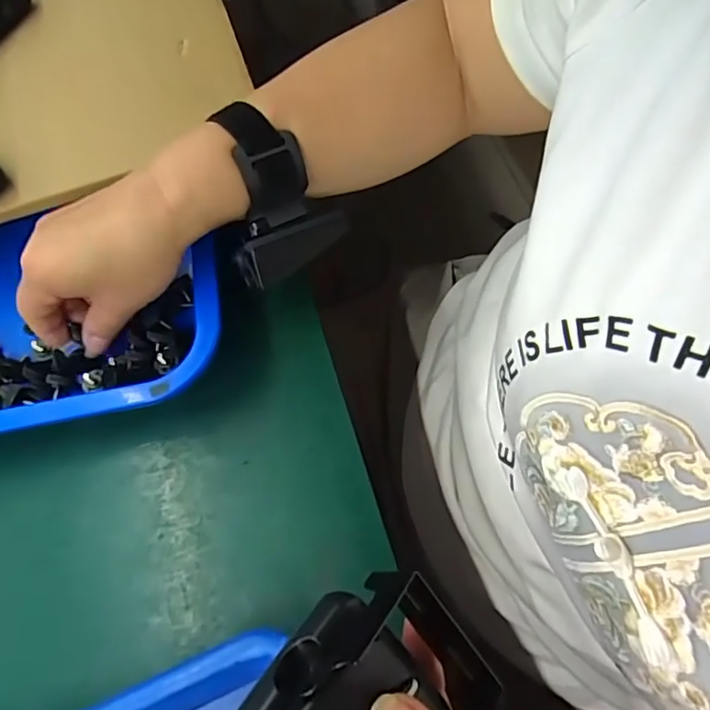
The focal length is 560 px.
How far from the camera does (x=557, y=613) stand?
1.059 ft

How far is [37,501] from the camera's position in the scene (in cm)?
32.6

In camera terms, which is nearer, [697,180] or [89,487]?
[697,180]

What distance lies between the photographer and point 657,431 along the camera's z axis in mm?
216

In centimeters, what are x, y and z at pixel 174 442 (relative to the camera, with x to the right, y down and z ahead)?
(-10.6, 5.0, 33.3)

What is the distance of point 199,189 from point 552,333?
7.23 inches

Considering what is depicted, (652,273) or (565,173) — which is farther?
(565,173)

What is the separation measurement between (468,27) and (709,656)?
30.9 centimetres

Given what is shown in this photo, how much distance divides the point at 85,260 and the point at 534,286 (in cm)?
21.7

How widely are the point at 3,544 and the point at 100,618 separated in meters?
0.07

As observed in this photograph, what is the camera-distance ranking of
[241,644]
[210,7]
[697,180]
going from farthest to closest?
[210,7], [241,644], [697,180]

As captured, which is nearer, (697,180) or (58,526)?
(697,180)

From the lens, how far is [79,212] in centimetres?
28.1

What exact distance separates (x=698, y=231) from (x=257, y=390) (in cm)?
24.0

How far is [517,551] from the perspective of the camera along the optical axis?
13.28 inches

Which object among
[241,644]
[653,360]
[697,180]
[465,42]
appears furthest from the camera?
[465,42]

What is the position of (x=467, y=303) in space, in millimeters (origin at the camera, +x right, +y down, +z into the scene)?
(83, -40, 416)

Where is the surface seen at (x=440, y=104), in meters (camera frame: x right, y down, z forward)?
(0.051, -0.151, 0.324)

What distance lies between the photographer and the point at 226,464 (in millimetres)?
327

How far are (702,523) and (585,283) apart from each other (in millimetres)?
98

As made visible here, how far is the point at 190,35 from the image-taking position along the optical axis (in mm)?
382

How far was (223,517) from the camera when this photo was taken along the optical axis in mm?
318

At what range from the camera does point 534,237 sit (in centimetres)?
25.0
